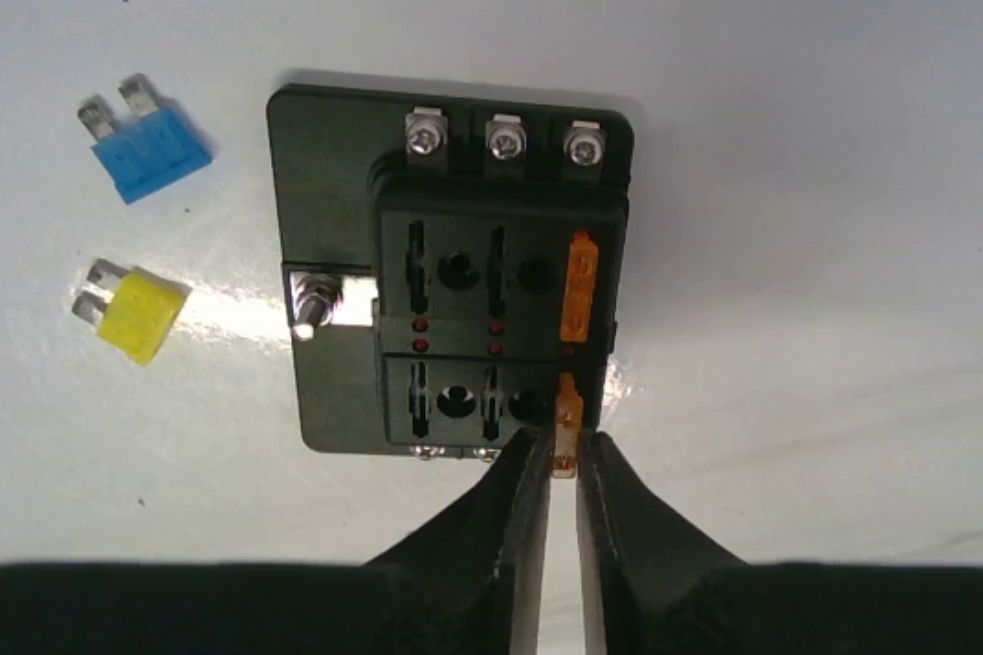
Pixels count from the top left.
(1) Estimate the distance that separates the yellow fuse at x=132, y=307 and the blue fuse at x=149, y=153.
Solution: Approximately 36 mm
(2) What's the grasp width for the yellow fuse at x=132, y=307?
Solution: Approximately 19 mm
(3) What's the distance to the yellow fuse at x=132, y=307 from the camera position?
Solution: Approximately 155 mm
